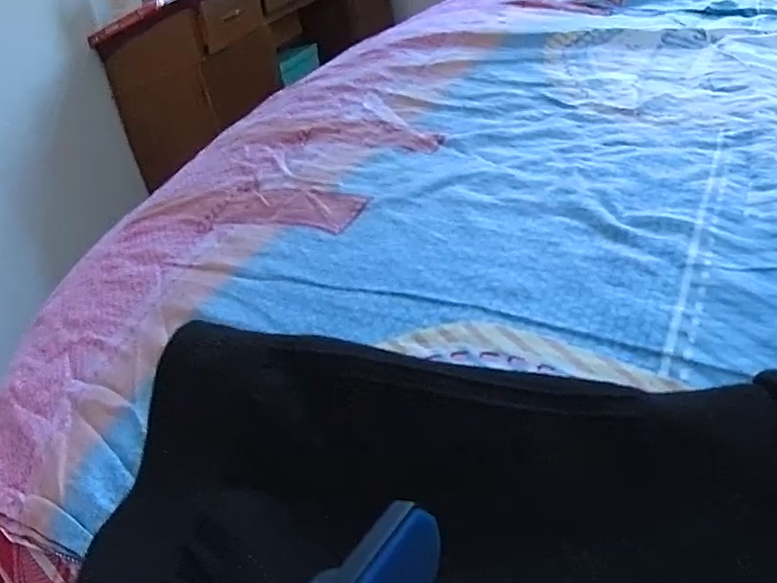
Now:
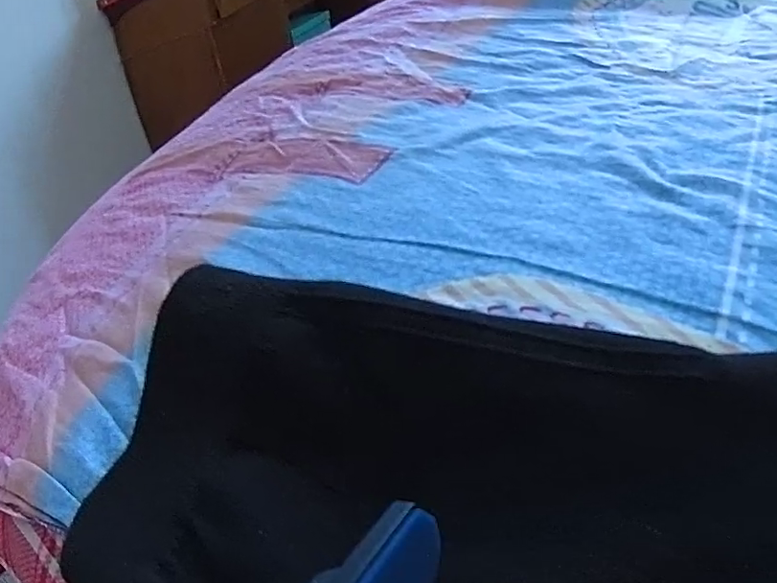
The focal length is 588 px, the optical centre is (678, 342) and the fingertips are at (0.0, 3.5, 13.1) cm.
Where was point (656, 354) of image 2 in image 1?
[597, 396]
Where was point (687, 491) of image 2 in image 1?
[622, 520]
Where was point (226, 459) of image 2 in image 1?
[222, 494]
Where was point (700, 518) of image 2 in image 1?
[634, 544]
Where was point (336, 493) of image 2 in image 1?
[321, 525]
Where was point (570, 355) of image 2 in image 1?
[521, 399]
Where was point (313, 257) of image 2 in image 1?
[295, 307]
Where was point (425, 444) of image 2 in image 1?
[395, 481]
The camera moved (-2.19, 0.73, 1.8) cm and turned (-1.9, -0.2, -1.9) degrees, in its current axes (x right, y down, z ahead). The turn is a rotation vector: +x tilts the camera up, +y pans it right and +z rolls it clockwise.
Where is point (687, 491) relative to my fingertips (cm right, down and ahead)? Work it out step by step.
Match in image 1: (622, 520)
Lens distortion: small
Corrected for the turn = (622, 520) rotated by (1.9, 0.2, 1.9) degrees = (619, 497)
Disparity in x = 619 - 687 = -68 px
Pixels from centre = 619 - 678 = -59 px
Depth = (focal length * move right - pixels from centre * move ahead) / disparity = (588 * (-2.19) - (-59) * 1.8) / (-68) = (-1287.72 - (-106.2)) / (-68) = -1181.52 / (-68) = 17.4 cm
Right of the camera = (x - centre x) * depth / focal length = (687 - 678) * 17.4 / 588 = 0.3 cm
Down from the camera = (y - centre y) * depth / focal length = (491 - 342) * 17.4 / 588 = 4.4 cm
From the fingertips = (right, down, depth) - fingertips = (0.3, 4.4, 17.4) - (0.0, 3.5, 13.1) = (0.3, 0.9, 4.3) cm
Between the fingers? no
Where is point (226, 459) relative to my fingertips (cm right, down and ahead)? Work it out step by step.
Match in image 1: (222, 494)
Lens distortion: too large to triangulate
Depth by eye ~ 13.9 cm
Right of the camera ~ -13.9 cm
Down from the camera ~ 3.6 cm
From the fingertips = (right, down, depth) - fingertips = (-13.9, 3.6, 13.9) - (0.0, 3.5, 13.1) = (-13.9, 0.1, 0.8) cm
Between the fingers? no
